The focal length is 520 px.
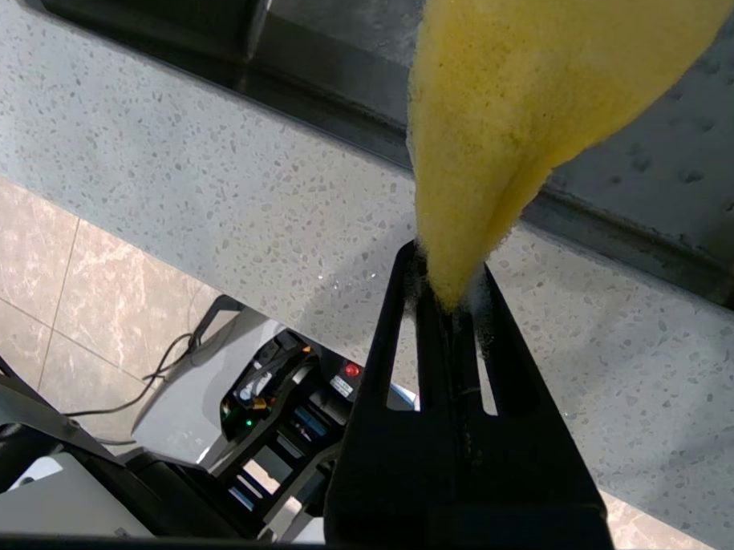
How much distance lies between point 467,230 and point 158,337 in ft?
4.906

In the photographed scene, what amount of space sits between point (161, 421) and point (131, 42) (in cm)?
94.7

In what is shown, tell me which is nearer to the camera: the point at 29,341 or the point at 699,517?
the point at 699,517

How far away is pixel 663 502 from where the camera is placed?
0.766 feet

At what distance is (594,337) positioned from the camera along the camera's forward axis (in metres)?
0.232

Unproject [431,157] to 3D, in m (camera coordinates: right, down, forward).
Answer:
(0.012, -0.021, 0.092)

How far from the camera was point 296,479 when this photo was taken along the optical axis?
0.909 meters

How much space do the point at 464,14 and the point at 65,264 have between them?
1.693 meters

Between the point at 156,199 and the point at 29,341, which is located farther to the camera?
the point at 29,341

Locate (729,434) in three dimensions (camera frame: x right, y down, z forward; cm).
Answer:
(16.2, 7.2, 22.0)

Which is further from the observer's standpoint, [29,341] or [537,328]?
[29,341]

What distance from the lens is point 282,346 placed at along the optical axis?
3.430 ft

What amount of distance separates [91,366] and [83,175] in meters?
1.437

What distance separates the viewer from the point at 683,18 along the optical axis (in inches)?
3.53

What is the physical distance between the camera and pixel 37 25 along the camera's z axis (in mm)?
301

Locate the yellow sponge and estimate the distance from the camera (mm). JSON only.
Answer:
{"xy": [516, 108], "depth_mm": 86}

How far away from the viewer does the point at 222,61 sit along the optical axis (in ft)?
1.507

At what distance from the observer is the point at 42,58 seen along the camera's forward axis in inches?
11.93
